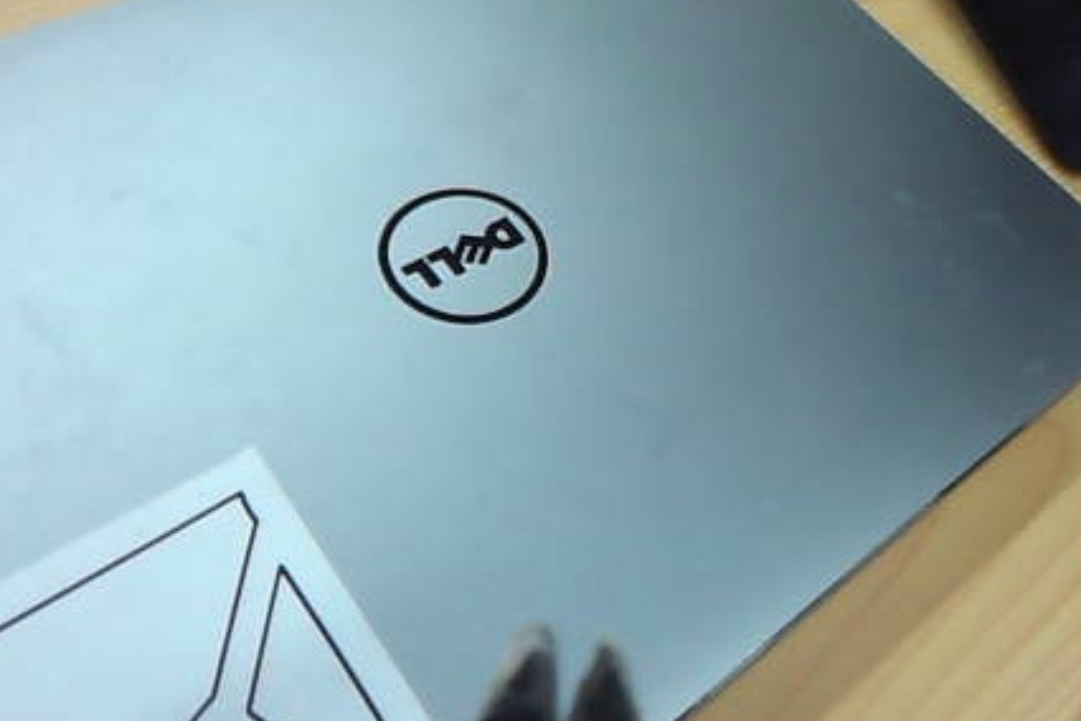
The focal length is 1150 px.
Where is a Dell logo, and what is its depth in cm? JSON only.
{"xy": [463, 252], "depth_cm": 27.9}
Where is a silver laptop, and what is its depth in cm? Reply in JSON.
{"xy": [597, 275], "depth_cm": 28.3}
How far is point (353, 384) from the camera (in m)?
0.25
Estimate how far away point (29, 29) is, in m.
0.29
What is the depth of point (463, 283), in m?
0.27
